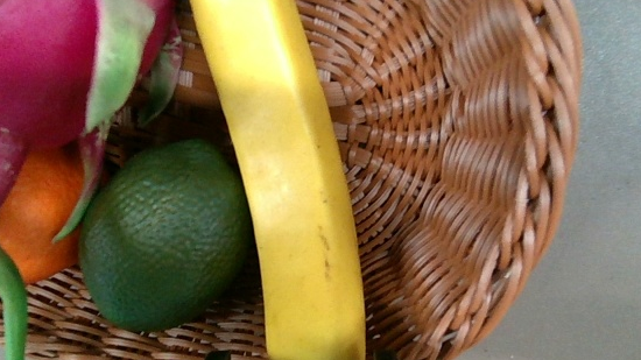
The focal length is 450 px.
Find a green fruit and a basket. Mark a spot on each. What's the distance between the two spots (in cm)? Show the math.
Green fruit: pixel (167, 233), depth: about 16.3 cm
Basket: pixel (443, 32), depth: about 17.2 cm
Difference across the image: about 12.8 cm
Depth difference = 17.2 - 16.3 = 0.9 cm
Total distance = sqrt(difference across the image^2 + depth difference^2) = sqrt(12.8^2 + 0.9^2) = 12.8 cm
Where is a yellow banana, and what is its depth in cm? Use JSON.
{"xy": [249, 27], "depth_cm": 13.9}
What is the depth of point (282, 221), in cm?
14.6
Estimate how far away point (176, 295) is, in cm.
17.0
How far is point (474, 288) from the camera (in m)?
0.149
